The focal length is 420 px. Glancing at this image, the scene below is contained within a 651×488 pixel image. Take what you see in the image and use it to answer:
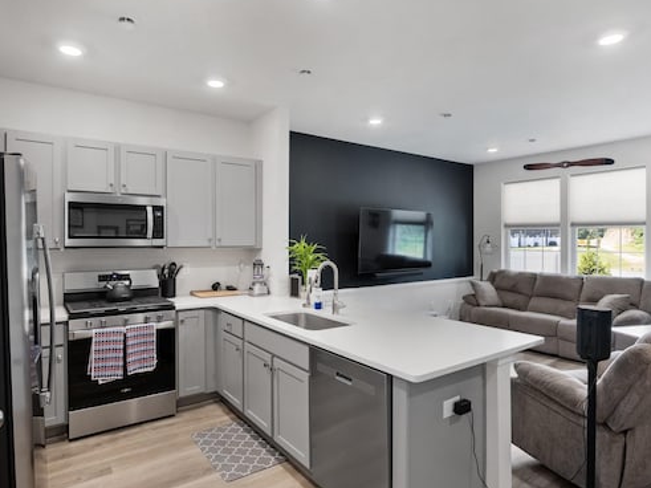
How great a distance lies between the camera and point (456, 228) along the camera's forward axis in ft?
23.4

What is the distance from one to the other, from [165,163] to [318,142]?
2133mm

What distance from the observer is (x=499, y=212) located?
6.98 meters

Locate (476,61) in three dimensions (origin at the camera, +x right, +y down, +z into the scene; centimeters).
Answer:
(111, -135, 311)

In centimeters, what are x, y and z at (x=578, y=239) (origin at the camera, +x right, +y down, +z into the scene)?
(366, -7, 613)

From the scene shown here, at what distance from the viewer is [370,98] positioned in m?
3.89

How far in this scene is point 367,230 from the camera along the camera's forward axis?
5.55 m

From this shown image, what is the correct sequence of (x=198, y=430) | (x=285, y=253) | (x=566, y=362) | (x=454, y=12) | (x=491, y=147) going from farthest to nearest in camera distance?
1. (x=491, y=147)
2. (x=566, y=362)
3. (x=285, y=253)
4. (x=198, y=430)
5. (x=454, y=12)

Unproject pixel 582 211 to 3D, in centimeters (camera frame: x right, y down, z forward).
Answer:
(365, -46, 603)

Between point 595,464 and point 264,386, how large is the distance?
197 cm

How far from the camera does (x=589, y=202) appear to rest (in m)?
5.97

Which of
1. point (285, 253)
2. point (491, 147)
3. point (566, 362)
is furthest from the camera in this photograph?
point (491, 147)

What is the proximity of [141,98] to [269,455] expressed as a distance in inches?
126

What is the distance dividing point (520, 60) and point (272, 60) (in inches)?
71.4

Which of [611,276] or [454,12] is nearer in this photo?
[454,12]

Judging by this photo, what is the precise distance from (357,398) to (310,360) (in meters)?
0.41

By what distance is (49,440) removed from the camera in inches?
118

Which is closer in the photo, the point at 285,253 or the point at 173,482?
the point at 173,482

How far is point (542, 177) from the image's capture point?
6401 mm

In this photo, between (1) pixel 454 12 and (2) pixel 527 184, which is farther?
(2) pixel 527 184

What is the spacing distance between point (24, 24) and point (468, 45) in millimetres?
2803

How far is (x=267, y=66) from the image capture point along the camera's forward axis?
3153 mm

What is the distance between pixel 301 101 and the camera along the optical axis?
3.94 m
